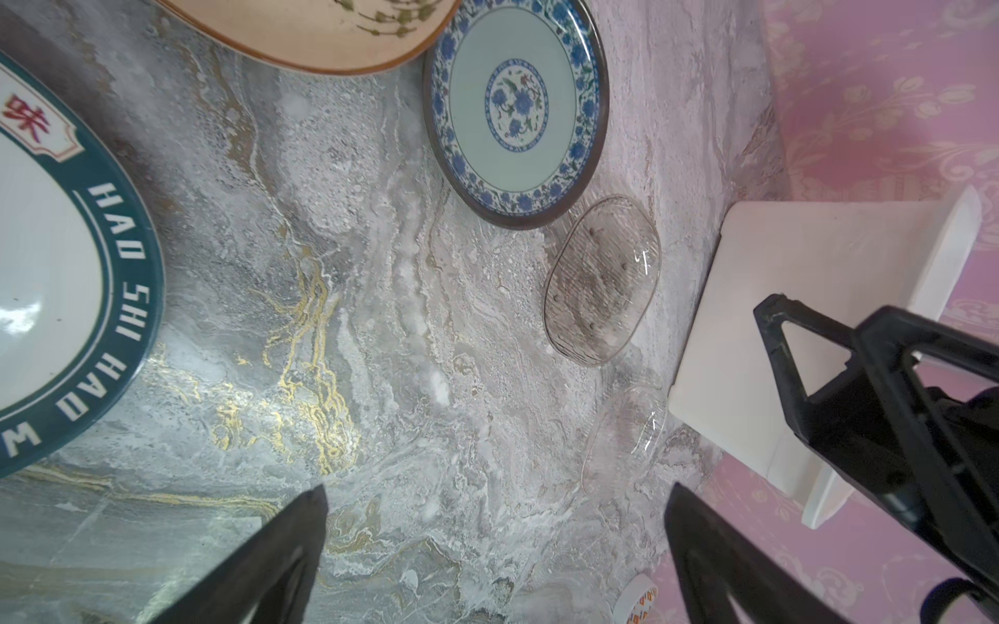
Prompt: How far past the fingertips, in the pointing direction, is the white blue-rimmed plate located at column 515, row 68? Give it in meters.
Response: It's 0.217 m.

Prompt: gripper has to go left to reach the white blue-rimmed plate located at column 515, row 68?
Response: No.

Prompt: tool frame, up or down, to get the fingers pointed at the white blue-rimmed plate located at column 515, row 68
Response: You'd move up.

